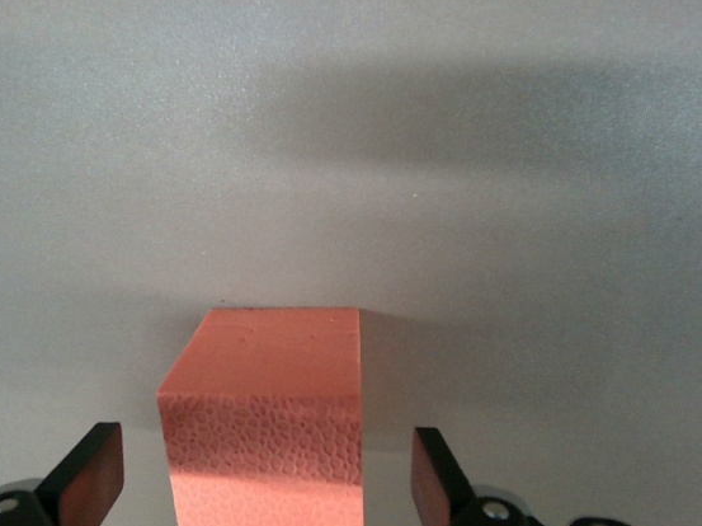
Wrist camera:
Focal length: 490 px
| jaw alignment to the pink block @ 260,397 | 0 cm left; 3 cm up. |
